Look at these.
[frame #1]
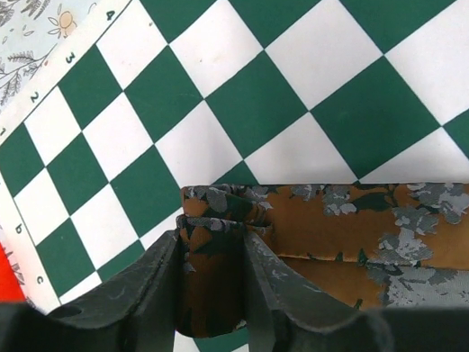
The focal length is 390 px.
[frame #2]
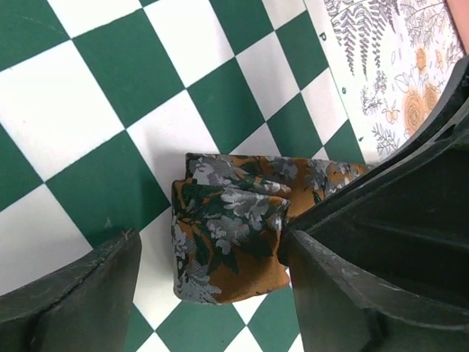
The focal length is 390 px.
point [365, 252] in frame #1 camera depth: 15.3 centimetres
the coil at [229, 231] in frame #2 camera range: 14.3 centimetres
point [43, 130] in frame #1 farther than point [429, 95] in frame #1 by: 8.3 centimetres
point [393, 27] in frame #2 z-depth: 32.0 centimetres
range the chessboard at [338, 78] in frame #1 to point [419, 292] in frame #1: 9.3 centimetres
